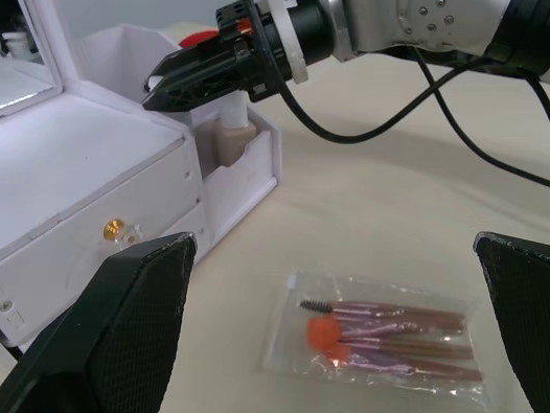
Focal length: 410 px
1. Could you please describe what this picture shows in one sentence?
A robot arm with a black gripper reaches over a white box with drawers and a mirror, while a clear bag of brushes lies on the pale table nearby.
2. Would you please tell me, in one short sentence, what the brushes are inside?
The brushes are in a clear plastic bag.
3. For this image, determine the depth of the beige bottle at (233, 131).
37.9 cm
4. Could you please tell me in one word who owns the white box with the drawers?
Unknown
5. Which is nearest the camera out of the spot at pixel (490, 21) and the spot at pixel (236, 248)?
the spot at pixel (490, 21)
